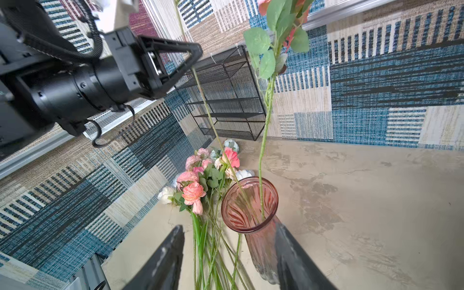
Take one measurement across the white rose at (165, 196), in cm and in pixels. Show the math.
True size ~ 6.6 cm
Endpoints: (163, 203), (169, 187)
Size in pixels = sqrt((169 - 163)**2 + (203 - 187)**2) = 17 px
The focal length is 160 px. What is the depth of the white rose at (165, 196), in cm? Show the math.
Depth = focal length * true size / size in pixels = 160 * 6.6 / 17 = 62.1 cm
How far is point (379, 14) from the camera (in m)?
0.370
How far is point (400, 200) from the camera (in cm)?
37.6
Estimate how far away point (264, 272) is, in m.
0.324
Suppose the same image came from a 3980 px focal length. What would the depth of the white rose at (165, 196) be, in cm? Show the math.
Depth = focal length * true size / size in pixels = 3980 * 6.6 / 17 = 1545.2 cm
